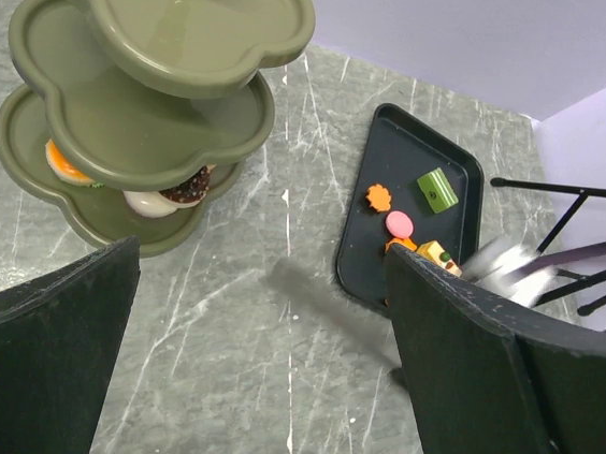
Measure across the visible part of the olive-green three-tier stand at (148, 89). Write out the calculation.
Real span ≈ 22.7 cm
Edges: (18, 71), (273, 107)
Span in pixels = √((273 - 18)² + (107 - 71)²) = 258 px
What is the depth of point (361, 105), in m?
0.708
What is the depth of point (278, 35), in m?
0.320
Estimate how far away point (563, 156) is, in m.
0.874
